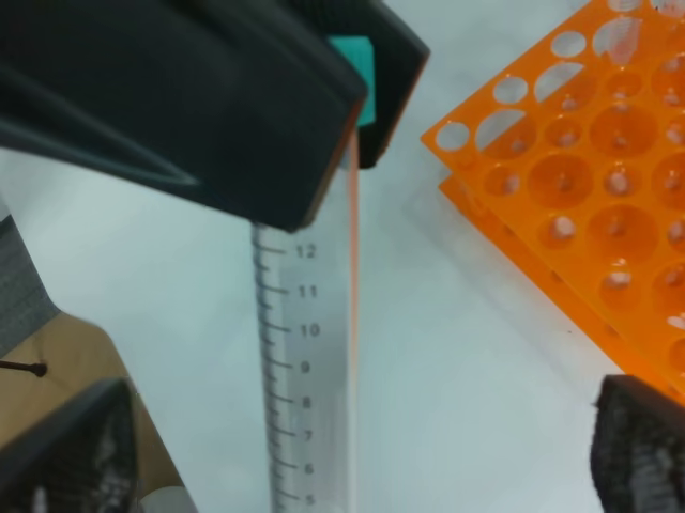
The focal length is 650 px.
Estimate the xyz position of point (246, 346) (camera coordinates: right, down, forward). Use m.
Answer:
(-0.056, 0.051, 0.372)

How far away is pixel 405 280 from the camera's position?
359 millimetres

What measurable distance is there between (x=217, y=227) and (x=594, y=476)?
0.32 meters

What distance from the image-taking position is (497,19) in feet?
1.34

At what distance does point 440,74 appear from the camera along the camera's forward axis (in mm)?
406

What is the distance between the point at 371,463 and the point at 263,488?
5.9 cm

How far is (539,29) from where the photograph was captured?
1.300 feet

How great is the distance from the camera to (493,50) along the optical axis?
15.77 inches

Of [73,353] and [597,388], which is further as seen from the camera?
[73,353]

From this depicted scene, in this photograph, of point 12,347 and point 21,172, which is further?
point 12,347

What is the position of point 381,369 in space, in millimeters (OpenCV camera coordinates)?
(19, 59, 343)

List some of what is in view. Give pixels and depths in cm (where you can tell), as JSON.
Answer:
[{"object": "rack", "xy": [578, 140], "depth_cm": 30.0}, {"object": "cap", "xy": [364, 66]}]

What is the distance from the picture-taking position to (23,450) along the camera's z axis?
3.56 inches

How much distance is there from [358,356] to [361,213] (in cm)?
8.6

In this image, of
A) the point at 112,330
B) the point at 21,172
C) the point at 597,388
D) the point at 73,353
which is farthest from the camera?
the point at 73,353

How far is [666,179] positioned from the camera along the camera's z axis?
11.18 inches

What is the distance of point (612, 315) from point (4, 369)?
1.49 m

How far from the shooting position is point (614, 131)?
30.6 centimetres
